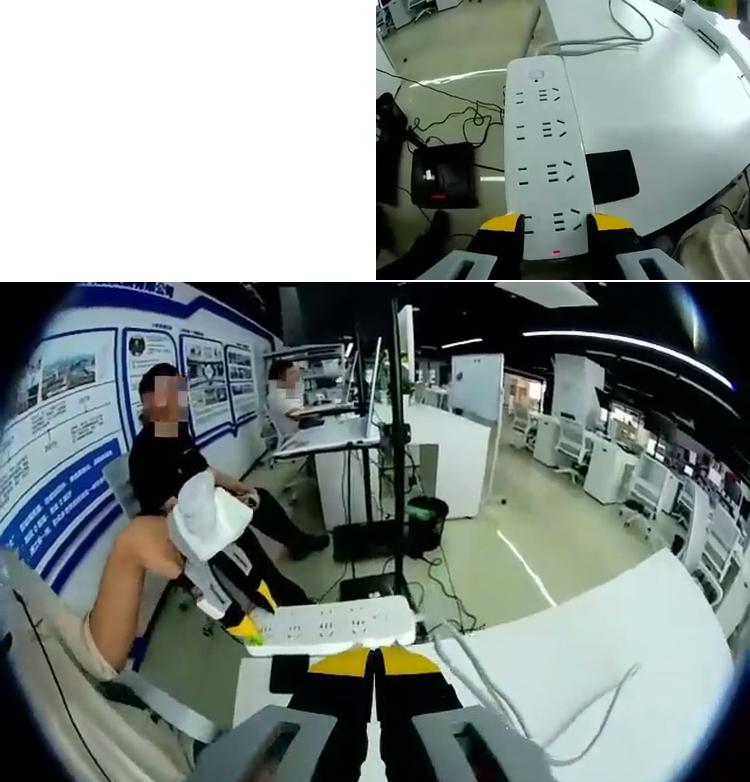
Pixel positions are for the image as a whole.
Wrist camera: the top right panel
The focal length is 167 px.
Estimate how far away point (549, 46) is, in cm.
23.6
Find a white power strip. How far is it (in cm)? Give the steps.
Pixel: (545, 158)
Endpoints: (504, 164), (584, 151)
Apparent size = sqrt((584 - 504)^2 + (164 - 151)^2) = 81 px
Real size ≈ 7.2 cm
Distance from the camera = focal length * real size / apparent size = 167 * 7.2 / 81 = 14.8 cm
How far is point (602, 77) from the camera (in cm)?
21.7
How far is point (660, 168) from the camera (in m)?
0.166
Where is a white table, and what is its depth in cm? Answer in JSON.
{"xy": [668, 115], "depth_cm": 20.6}
